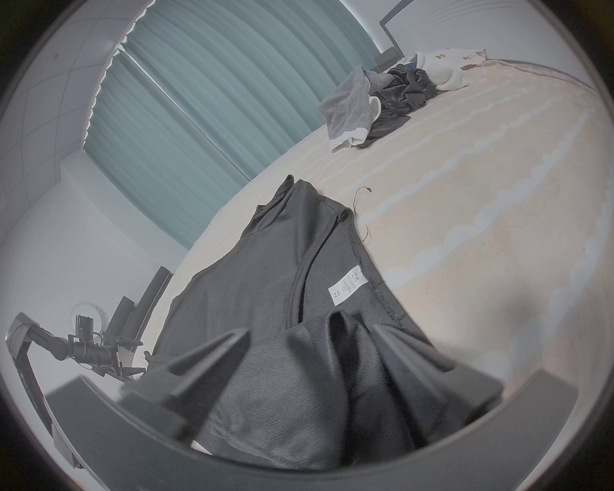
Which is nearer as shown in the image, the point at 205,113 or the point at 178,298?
the point at 178,298

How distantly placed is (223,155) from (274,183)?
1275 millimetres

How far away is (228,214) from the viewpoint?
2.588 ft

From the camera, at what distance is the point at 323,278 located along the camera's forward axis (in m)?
0.15

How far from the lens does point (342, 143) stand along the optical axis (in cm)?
32.5

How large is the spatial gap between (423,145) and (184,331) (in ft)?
1.66

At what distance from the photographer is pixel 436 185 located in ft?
0.41

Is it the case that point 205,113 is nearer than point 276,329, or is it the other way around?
point 276,329

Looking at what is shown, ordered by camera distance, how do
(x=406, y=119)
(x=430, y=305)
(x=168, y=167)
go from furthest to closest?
(x=168, y=167) → (x=406, y=119) → (x=430, y=305)

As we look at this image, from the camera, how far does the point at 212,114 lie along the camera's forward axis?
1.12 metres

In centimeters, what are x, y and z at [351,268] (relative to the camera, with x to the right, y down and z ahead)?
(3.7, 2.0, 13.3)

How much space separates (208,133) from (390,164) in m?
1.74

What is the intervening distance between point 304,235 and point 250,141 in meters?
1.57

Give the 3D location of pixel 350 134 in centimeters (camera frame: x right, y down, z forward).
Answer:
(8.8, -22.3, 28.9)

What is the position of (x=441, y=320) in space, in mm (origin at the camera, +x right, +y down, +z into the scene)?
(74, 42, 71)

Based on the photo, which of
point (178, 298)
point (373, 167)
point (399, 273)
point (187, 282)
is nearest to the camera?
point (399, 273)

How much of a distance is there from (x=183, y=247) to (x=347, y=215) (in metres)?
2.78

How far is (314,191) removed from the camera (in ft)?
0.79

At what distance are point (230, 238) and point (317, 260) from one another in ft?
1.19

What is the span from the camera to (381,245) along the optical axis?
0.429 feet

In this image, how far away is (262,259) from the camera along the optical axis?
0.24m

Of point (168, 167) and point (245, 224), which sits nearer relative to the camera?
point (245, 224)

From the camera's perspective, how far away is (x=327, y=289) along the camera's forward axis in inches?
5.38
